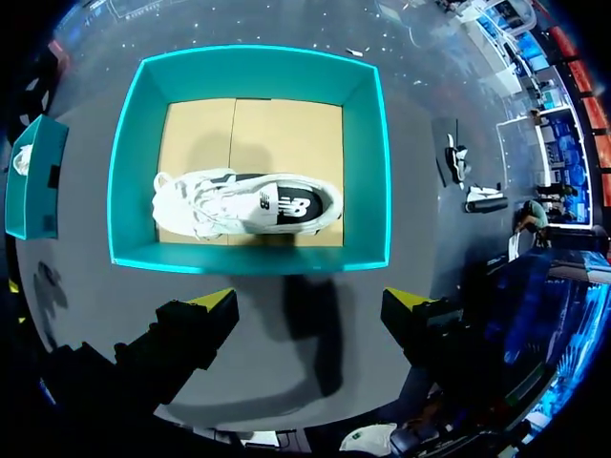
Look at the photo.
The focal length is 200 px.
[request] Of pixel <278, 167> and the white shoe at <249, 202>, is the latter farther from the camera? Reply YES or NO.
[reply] NO
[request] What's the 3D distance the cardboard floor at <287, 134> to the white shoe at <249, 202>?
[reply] 173 mm
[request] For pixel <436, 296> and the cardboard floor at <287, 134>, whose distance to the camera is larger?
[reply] Pixel <436, 296>
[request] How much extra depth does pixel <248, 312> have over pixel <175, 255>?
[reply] 116 mm
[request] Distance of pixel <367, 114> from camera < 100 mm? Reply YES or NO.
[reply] NO
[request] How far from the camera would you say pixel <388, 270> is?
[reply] 413 mm
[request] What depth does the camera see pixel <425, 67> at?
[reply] 1423 mm
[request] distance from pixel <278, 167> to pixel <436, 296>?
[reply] 1810 mm
